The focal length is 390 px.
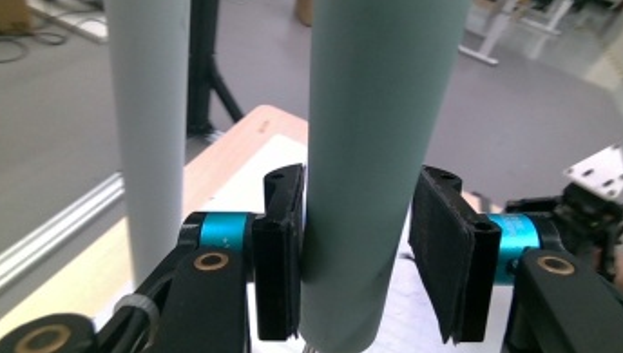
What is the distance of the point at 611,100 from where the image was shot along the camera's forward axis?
333.6 centimetres

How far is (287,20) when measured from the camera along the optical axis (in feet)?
9.319

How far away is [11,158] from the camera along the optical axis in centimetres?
130.7

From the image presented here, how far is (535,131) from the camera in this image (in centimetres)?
247.4

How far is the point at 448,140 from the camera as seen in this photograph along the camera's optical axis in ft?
6.907

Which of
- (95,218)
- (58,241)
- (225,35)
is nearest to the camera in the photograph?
(58,241)

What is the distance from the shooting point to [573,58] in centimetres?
401.2

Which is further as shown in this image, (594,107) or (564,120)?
(594,107)

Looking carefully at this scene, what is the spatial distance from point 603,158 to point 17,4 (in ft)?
7.585

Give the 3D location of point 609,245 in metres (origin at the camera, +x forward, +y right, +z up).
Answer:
(0.408, 0.318, -0.073)

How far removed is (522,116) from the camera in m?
2.597

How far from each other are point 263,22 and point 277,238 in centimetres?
286.7

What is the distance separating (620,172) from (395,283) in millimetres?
275

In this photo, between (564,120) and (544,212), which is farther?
(564,120)

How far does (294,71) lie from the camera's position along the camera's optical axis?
2274 millimetres

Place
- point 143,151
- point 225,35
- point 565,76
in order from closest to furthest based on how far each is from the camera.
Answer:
point 143,151
point 225,35
point 565,76

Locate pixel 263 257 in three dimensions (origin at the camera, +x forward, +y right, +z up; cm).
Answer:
(7.5, -0.9, -1.5)

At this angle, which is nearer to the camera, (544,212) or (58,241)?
(544,212)

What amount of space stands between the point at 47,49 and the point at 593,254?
86.18 inches

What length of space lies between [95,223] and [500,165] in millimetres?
1869

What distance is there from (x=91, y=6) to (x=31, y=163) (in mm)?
1238

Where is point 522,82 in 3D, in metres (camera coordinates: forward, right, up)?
(3.111, 1.698, 0.758)

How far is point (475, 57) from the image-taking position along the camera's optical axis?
10.739ft
